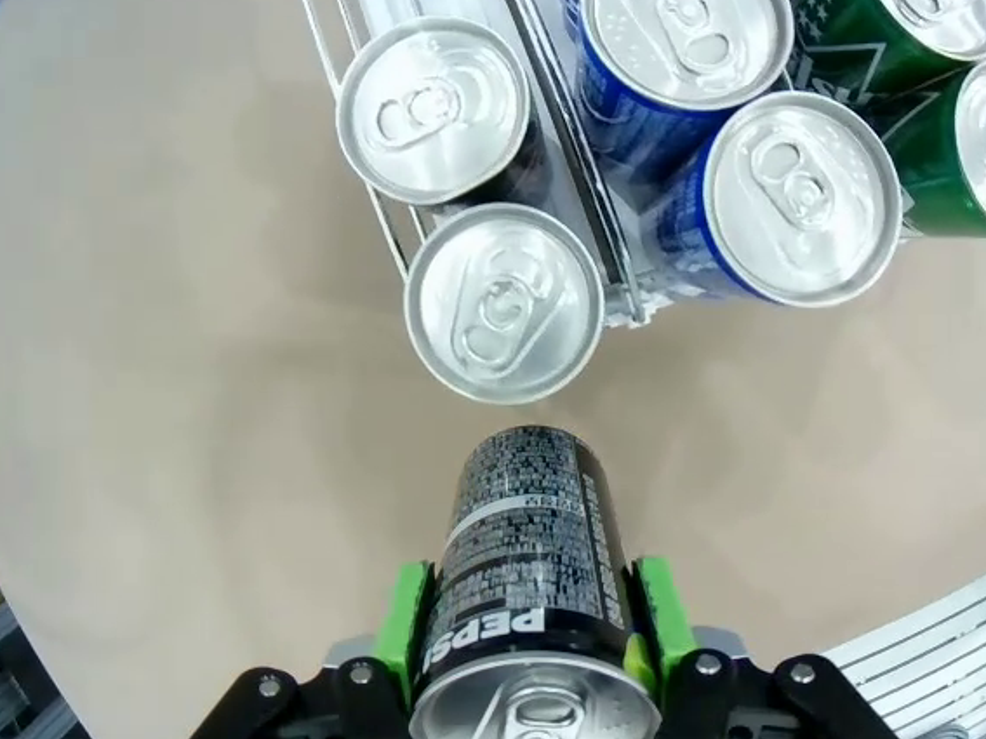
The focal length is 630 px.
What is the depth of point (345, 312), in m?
0.291
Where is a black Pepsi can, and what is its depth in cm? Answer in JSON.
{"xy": [520, 576], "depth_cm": 12.1}
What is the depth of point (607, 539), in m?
0.147
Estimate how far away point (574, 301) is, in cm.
15.9
